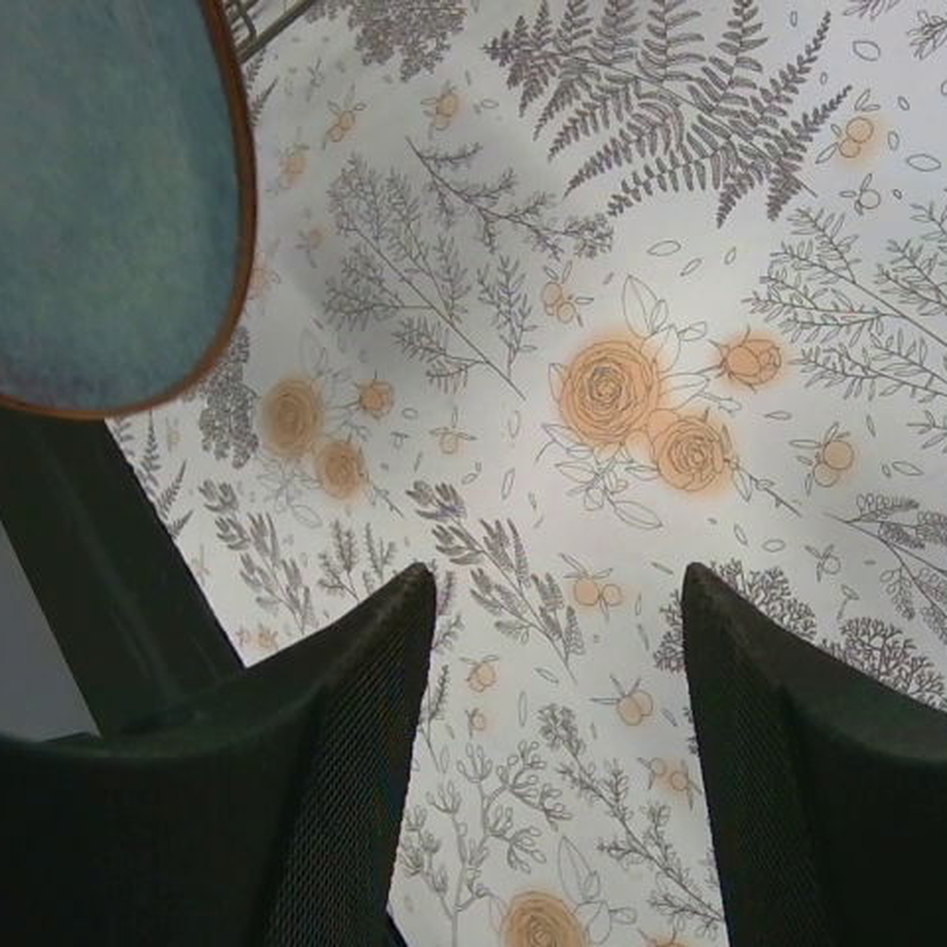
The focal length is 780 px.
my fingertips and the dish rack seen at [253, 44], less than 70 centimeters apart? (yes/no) Yes
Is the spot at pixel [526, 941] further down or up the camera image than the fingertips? Down
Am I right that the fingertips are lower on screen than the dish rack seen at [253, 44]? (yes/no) Yes
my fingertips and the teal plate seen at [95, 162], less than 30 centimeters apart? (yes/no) Yes
